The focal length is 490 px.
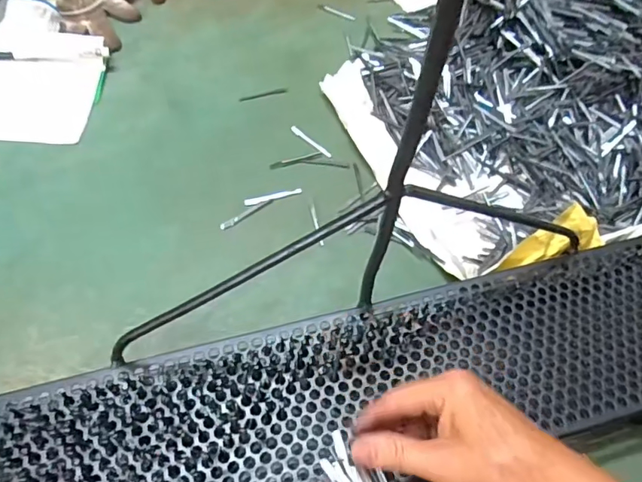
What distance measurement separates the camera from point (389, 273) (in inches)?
20.61

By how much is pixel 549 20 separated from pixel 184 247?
58.2 centimetres

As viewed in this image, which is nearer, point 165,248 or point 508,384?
point 508,384

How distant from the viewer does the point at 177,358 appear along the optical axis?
39.3cm

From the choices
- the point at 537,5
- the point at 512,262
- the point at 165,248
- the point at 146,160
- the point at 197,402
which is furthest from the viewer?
the point at 537,5

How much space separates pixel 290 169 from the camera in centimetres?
60.3

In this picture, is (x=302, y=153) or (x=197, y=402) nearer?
(x=197, y=402)

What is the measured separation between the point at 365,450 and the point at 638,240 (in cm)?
36.0

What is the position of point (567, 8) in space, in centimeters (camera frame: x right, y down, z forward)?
(34.1, -32.2, 67.6)

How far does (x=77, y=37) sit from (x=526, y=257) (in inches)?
25.28

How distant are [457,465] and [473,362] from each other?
0.130 m

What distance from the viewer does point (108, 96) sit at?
2.128ft

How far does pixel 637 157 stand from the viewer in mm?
578

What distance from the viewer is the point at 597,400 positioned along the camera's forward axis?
1.279 feet

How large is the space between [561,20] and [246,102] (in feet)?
1.481

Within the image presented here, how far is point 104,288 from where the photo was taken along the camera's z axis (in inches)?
19.79

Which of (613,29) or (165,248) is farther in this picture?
(613,29)

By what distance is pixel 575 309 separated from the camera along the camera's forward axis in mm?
439

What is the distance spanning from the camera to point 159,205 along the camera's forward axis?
57.0 cm

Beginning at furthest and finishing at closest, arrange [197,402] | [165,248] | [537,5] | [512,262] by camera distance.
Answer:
[537,5] > [165,248] > [512,262] > [197,402]

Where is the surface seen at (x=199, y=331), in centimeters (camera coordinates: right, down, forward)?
(-11.9, 8.9, 48.0)

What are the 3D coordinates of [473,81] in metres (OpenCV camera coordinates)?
(0.205, -0.215, 0.657)

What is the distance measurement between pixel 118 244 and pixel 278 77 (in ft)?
1.035
